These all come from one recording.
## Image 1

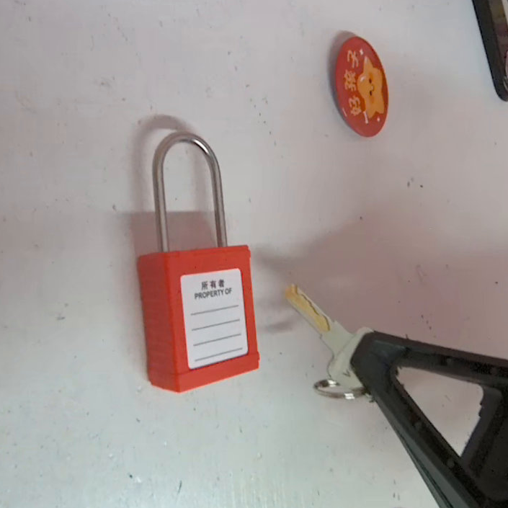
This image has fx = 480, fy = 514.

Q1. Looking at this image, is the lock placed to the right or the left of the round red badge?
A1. Left

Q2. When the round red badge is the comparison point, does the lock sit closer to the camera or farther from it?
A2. Closer

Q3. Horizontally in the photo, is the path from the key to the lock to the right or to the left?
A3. Left

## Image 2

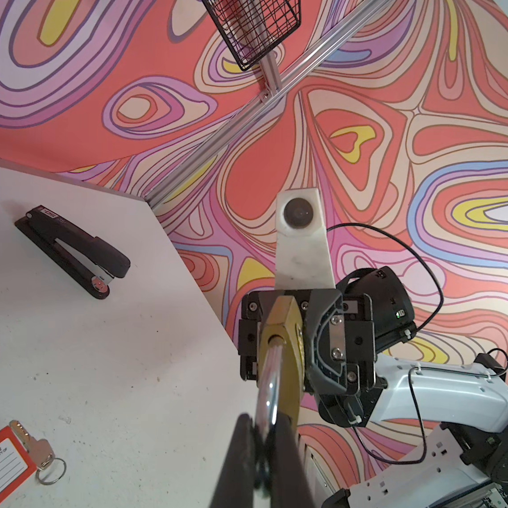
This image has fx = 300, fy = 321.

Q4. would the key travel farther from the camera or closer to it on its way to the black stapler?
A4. Farther

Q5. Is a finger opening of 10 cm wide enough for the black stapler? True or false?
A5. True

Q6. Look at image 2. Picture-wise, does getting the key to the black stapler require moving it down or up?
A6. Up

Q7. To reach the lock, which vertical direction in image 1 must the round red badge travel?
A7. Down

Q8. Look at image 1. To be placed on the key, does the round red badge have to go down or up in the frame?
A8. Down

